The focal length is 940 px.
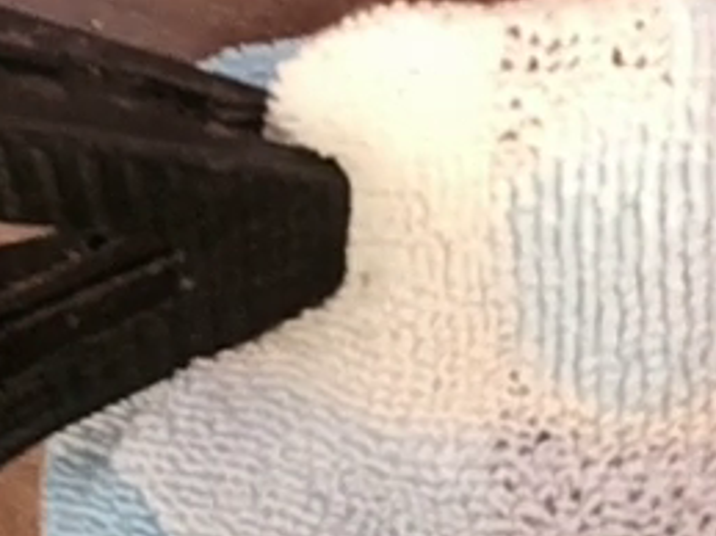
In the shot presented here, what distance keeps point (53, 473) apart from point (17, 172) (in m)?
0.04

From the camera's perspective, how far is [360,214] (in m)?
0.08

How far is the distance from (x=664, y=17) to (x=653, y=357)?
0.081 ft

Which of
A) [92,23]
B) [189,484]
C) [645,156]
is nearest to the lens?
[645,156]

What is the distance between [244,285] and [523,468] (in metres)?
0.03

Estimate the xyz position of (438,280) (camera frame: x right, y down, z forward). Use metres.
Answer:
(0.006, 0.001, 0.071)

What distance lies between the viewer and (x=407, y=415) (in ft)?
0.24

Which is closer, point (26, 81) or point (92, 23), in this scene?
point (26, 81)

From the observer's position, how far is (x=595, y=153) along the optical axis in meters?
0.07

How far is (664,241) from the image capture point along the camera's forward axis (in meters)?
0.06

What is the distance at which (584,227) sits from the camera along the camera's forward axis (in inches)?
2.58

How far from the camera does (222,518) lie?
3.25 inches

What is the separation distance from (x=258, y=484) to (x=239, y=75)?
4.1 cm

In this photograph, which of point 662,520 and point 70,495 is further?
point 70,495

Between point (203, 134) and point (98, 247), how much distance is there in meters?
0.02

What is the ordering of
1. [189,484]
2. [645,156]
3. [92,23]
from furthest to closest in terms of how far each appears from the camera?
[92,23] → [189,484] → [645,156]

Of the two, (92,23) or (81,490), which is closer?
(81,490)

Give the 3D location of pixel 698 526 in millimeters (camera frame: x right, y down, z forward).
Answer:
(26, 19, 66)

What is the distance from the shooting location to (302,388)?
0.08m

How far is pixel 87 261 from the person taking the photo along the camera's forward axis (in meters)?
0.09

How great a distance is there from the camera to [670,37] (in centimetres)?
6.4

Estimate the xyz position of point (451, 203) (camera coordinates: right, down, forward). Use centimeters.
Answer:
(0.7, -0.5, 7.0)
